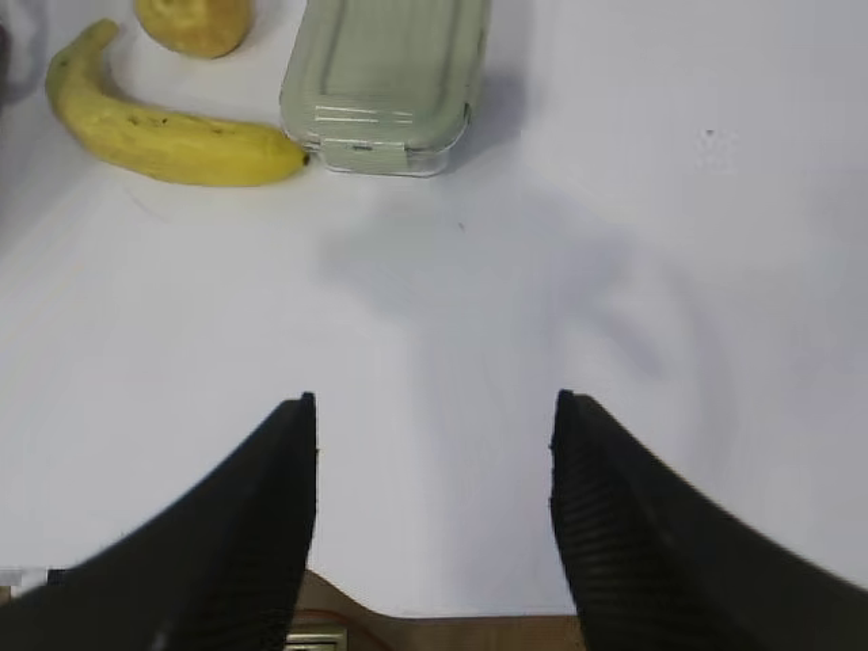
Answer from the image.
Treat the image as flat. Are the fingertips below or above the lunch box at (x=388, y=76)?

Below.

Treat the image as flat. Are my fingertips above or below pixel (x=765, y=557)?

Above.

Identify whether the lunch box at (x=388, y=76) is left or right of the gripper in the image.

Left.

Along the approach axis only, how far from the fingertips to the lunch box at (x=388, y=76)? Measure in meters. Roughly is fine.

About 0.27 m.

